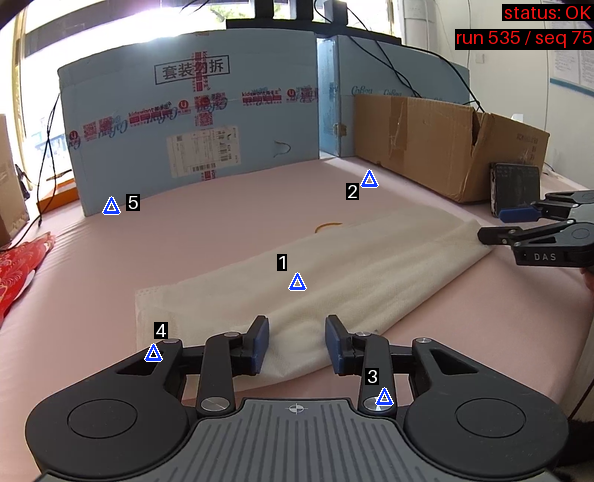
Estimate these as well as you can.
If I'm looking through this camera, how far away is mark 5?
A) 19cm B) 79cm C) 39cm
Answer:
C
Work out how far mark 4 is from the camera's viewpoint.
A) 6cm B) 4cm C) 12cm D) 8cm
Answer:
D
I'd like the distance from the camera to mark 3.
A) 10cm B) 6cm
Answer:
B
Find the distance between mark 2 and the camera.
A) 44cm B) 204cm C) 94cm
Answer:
A
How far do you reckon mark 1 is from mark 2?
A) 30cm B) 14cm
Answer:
A
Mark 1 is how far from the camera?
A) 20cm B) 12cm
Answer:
A
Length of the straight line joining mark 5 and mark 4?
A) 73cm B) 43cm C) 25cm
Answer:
B
